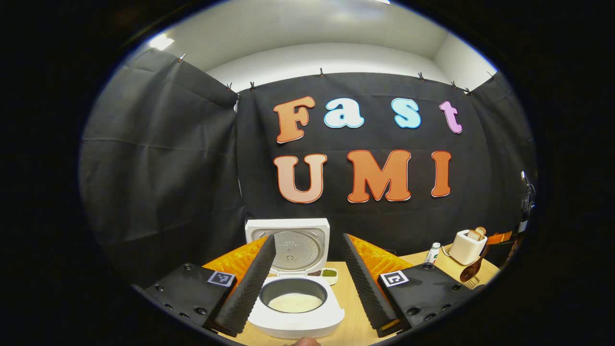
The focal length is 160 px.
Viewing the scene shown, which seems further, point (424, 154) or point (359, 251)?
point (424, 154)

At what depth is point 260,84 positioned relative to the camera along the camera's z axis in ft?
3.181

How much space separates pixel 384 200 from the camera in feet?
2.409

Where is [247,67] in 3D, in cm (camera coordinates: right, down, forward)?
(-54.6, -111.9, 100.6)

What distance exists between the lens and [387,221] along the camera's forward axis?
72.5cm

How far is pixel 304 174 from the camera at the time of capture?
2.745 feet

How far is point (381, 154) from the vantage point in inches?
29.14

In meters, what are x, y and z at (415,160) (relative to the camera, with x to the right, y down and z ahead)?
(0.600, -0.084, 0.697)

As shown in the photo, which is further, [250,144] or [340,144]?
[250,144]

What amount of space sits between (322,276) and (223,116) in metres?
1.173

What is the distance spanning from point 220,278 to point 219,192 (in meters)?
0.811

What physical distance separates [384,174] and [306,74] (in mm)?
930

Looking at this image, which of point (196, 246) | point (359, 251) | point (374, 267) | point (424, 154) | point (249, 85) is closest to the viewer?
point (374, 267)

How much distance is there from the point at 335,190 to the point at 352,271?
70.3 cm

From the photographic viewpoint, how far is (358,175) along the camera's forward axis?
763mm

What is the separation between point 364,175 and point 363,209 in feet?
0.675

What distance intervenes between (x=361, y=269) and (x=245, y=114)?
1127mm

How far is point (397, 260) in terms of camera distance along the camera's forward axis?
0.083 m

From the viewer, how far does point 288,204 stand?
857mm

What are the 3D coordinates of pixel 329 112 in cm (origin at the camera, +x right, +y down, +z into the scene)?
(13.2, -40.4, 82.0)

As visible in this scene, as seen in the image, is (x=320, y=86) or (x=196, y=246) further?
(x=320, y=86)

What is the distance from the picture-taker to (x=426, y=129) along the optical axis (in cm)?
67.6

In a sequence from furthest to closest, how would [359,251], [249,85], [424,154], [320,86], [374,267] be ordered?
[249,85] > [320,86] > [424,154] > [359,251] > [374,267]
